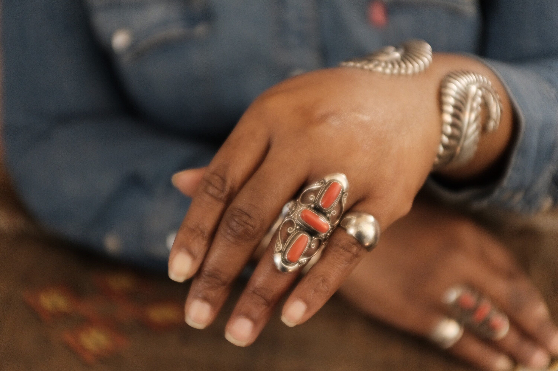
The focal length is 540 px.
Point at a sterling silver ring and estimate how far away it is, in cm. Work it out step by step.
Position in the image: (310, 222)
Endpoints: (279, 269), (341, 174)
Apparent size = √((341 − 279)² + (269 − 174)²) = 113 px
Actual size ≈ 5.2 cm
Distance from the camera = focal length × actual size / apparent size = 540 × 5.2 / 113 = 24.8 cm
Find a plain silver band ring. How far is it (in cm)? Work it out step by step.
Position in the image: (362, 228)
Endpoints: (345, 213), (377, 242)
Apparent size = √((377 − 345)² + (242 − 213)²) = 43 px
Actual size ≈ 2.0 cm
Distance from the camera = focal length × actual size / apparent size = 540 × 2.0 / 43 = 25.1 cm
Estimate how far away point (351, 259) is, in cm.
24.8
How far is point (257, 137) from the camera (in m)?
0.258
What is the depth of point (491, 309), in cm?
32.9
